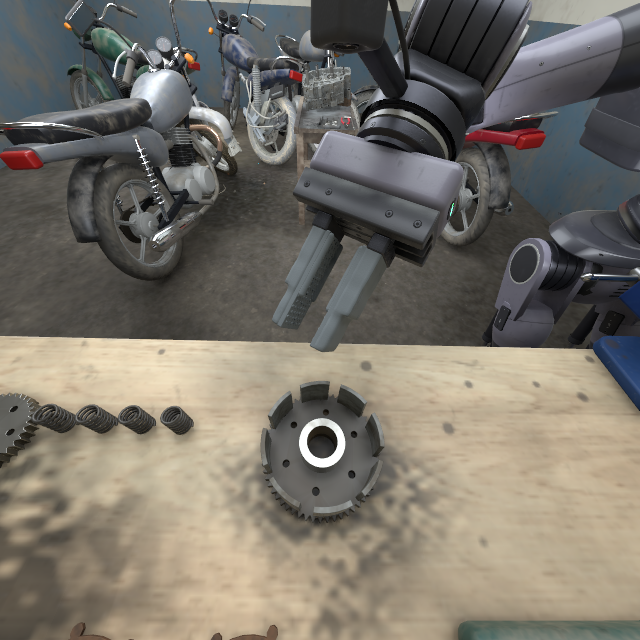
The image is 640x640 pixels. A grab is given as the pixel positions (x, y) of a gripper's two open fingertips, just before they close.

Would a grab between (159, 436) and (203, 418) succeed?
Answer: Yes

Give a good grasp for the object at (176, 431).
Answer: [[162, 443], [198, 406]]

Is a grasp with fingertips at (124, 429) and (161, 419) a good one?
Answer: Yes

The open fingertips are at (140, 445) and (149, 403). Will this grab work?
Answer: Yes

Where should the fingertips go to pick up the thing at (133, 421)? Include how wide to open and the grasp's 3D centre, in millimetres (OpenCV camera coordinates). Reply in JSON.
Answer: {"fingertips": [[123, 443], [160, 404]], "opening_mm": 39, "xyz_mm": [-161, 94, 239]}

